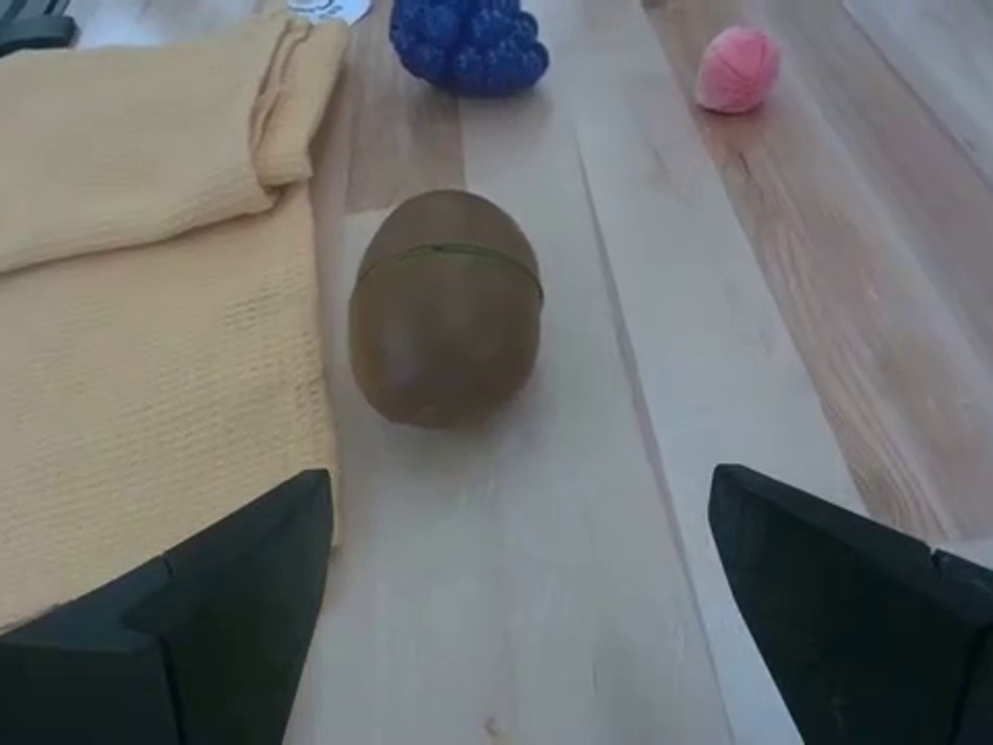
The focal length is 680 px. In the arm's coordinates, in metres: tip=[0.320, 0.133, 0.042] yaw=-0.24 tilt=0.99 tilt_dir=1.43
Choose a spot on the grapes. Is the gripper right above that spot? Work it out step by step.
Grapes: at (468, 42)
Where the gripper would land: (542, 604)
Gap right in the picture: about -0.012 m
Gap up in the picture: about 0.202 m
Picture right, in the arm's axes = (cos(yaw), sin(yaw)) = (cos(-0.24), sin(-0.24)) = (0.971, -0.238)
Picture up, in the arm's axes = (-sin(yaw), cos(yaw)) = (0.238, 0.971)
Move = gap right * picture right + gap up * picture up = -0.012 * (0.971, -0.238) + 0.202 * (0.238, 0.971) = (0.036, 0.199) m
New position = tip + move = (0.320, 0.133) + (0.036, 0.199) = (0.356, 0.332) m
Distance to move = sqrt(0.036^2 + 0.199^2) = 0.202 m
Lined up (within 0.02 m)? 0.202 >= 0.02, so no
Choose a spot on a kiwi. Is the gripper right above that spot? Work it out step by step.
Kiwi: at (445, 307)
Where the gripper would land: (542, 604)
Gap right in the picture: about -0.016 m
Gap up in the picture: about 0.058 m
Picture right, in the arm's axes = (cos(yaw), sin(yaw)) = (cos(-0.24), sin(-0.24)) = (0.971, -0.238)
Picture up, in the arm's axes = (-sin(yaw), cos(yaw)) = (0.238, 0.971)
Move = gap right * picture right + gap up * picture up = -0.016 * (0.971, -0.238) + 0.058 * (0.238, 0.971) = (-0.002, 0.060) m
New position = tip + move = (0.320, 0.133) + (-0.002, 0.060) = (0.318, 0.193) m
Distance to move = sqrt((-0.002)^2 + 0.060^2) = 0.060 m
Lined up (within 0.02 m)? 0.060 >= 0.02, so no
